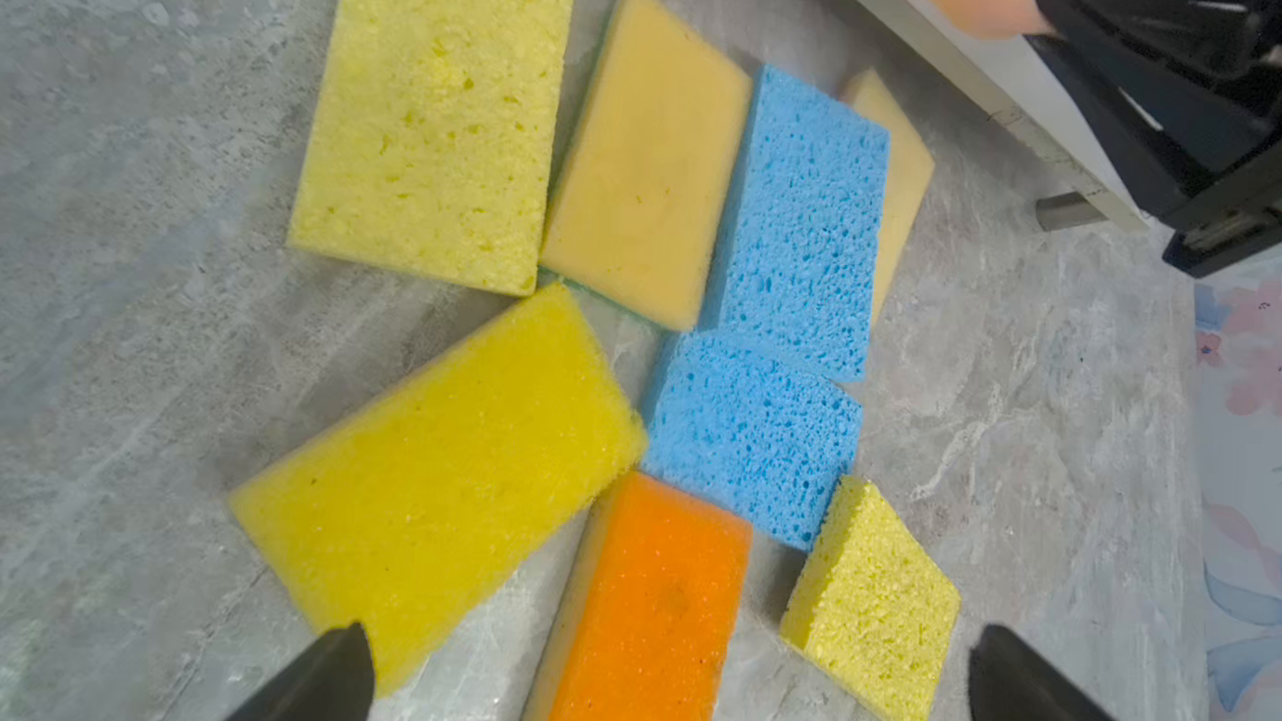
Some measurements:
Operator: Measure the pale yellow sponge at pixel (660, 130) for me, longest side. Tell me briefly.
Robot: Estimated 11.6 centimetres.
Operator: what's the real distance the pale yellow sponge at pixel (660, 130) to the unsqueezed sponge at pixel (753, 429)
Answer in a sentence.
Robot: I'd say 12.7 centimetres.
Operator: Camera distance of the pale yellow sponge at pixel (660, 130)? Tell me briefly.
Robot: Estimated at 25.3 centimetres.
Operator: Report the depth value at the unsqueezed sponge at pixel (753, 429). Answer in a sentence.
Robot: The unsqueezed sponge at pixel (753, 429) sits about 27.7 centimetres away.
